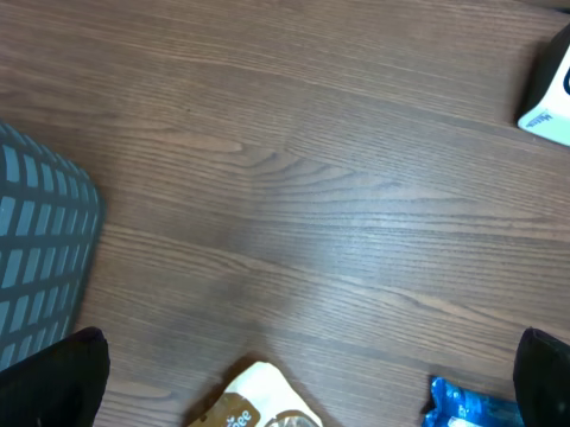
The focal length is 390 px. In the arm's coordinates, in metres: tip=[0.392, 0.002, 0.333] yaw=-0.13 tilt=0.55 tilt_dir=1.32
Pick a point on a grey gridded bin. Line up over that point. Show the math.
Grey gridded bin: at (12, 201)
Spot straight below the gripper: (282, 271)
Offset right in the image ≈ -0.175 m
Offset up in the image ≈ 0.053 m
Image right, in the arm's axes = (cos(yaw), sin(yaw)) = (cos(-0.13), sin(-0.13)) = (0.992, -0.130)
Image up, in the arm's axes = (-sin(yaw), cos(yaw)) = (0.130, 0.992)
Move = offset right × image right + offset up × image up = -0.175 × (0.992, -0.130) + 0.053 × (0.130, 0.992) = (-0.167, 0.075) m
Target = tip + move = (0.392, 0.002) + (-0.167, 0.075) = (0.225, 0.077) m
Distance to move = √((-0.167)² + 0.075²) = 0.183 m
Lined up already (within 0.02 m)? 0.183 ≥ 0.02, so no
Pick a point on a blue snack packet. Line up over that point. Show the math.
Blue snack packet: at (466, 408)
Spot straight below the gripper: (282, 271)
Offset right in the image ≈ 0.200 m
Offset up in the image ≈ -0.146 m
Image right, in the arm's axes = (cos(yaw), sin(yaw)) = (cos(-0.13), sin(-0.13)) = (0.992, -0.130)
Image up, in the arm's axes = (-sin(yaw), cos(yaw)) = (0.130, 0.992)
Move = offset right × image right + offset up × image up = 0.200 × (0.992, -0.130) + (-0.146) × (0.130, 0.992) = (0.179, -0.171) m
Target = tip + move = (0.392, 0.002) + (0.179, -0.171) = (0.571, -0.169) m
Distance to move = √(0.179² + (-0.171)²) = 0.248 m
Lined up already (within 0.02 m)? 0.248 ≥ 0.02, so no
